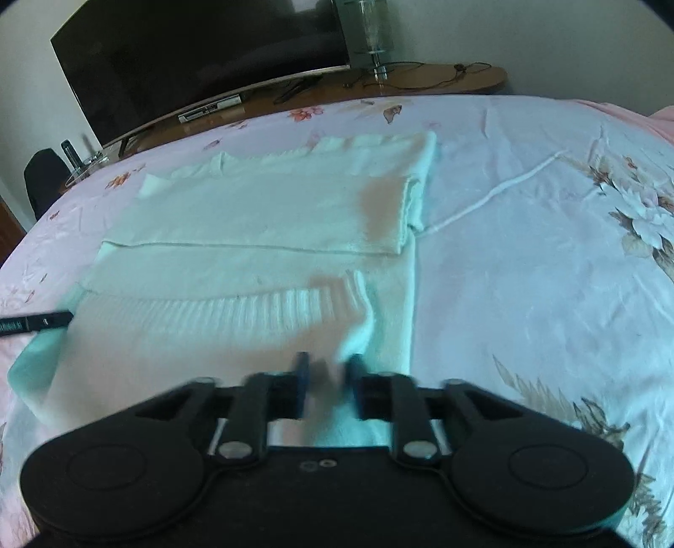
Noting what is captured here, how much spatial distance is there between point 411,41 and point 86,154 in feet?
6.375

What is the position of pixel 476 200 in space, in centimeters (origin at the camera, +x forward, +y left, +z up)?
(24.3, -12.7, 7.5)

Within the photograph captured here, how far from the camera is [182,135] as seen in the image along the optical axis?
94.8 cm

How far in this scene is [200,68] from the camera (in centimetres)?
81.1

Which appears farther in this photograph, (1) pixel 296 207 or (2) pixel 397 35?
(2) pixel 397 35

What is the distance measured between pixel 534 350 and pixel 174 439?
17.9cm

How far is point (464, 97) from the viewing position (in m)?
0.407

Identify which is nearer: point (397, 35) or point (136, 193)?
point (136, 193)

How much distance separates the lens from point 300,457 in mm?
56

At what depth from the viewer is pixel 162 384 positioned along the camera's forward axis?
0.609 ft

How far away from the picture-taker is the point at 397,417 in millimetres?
71

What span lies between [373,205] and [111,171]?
684 millimetres

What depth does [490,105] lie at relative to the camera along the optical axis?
0.374 m

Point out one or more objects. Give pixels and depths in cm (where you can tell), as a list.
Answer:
- garment (261, 219): 27.3 cm
- ribbed hem (269, 312): 20.6 cm
- wooden cabinet (421, 80): 74.0 cm
- glass vase (371, 30)

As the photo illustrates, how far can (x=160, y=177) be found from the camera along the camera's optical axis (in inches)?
16.68

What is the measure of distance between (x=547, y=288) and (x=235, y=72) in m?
1.060

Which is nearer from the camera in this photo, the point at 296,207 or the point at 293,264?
the point at 293,264

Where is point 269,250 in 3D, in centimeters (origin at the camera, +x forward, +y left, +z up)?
(24.6, 4.7, 2.9)
